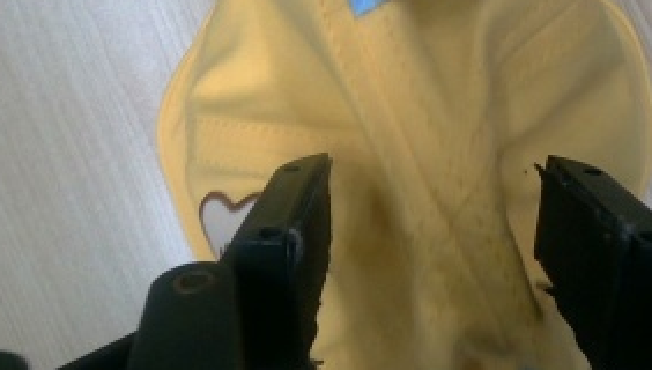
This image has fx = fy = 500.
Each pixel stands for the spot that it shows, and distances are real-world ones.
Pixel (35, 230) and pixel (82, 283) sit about 2.9 centimetres from each other.
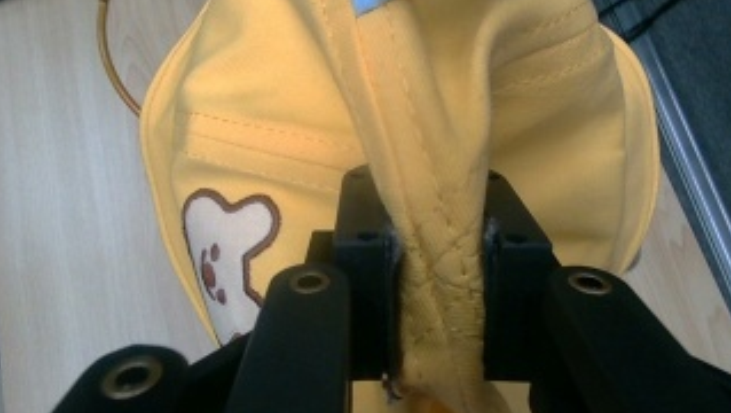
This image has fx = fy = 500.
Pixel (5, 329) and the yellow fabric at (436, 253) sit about 41.1 centimetres from each other.
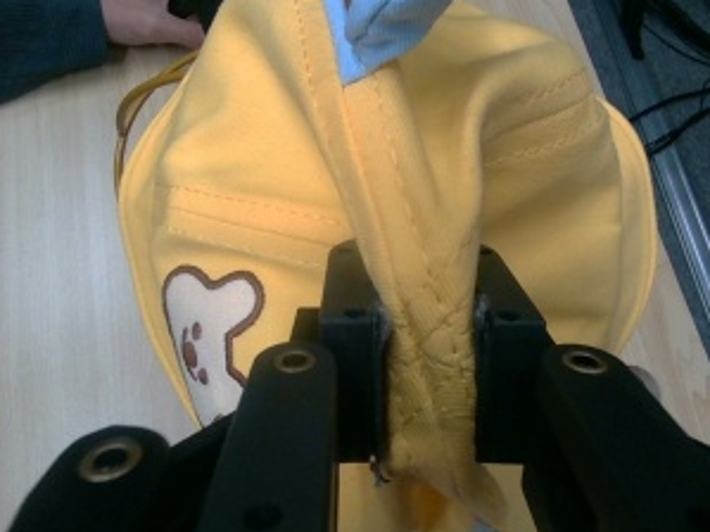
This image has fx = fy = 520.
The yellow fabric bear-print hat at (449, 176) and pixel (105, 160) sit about 42.4 centimetres from each other.
